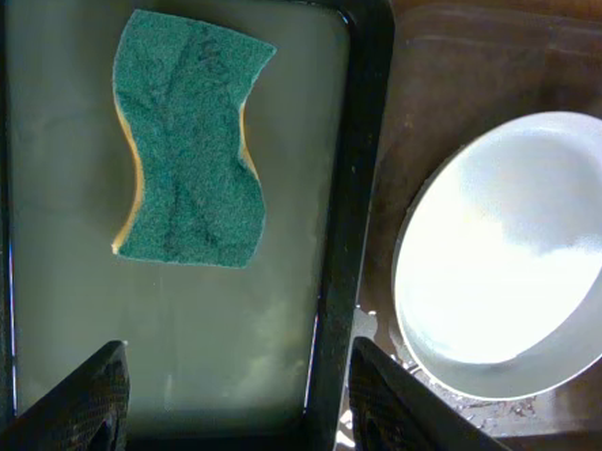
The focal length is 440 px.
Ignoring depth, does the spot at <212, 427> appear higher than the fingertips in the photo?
No
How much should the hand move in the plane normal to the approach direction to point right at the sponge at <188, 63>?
Left by 2.4 centimetres, then up by 4.3 centimetres
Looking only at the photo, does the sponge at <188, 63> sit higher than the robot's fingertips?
Yes
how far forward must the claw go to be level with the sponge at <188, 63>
Around 13.9 centimetres
